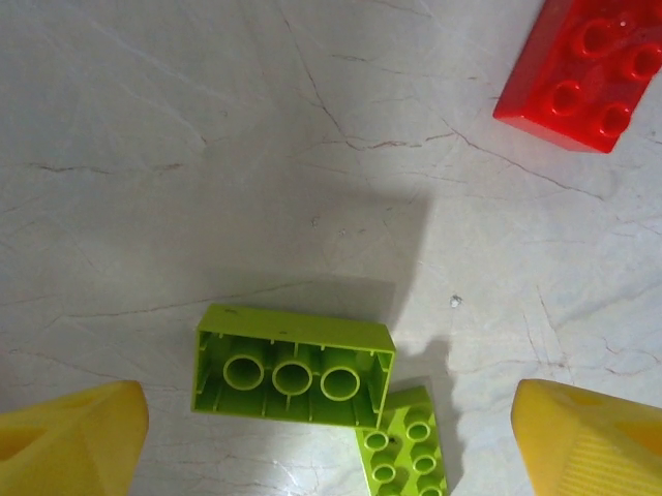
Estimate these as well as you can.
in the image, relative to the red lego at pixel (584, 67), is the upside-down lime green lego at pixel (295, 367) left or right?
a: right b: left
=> b
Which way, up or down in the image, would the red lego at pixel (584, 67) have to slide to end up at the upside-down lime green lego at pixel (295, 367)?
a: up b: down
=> b
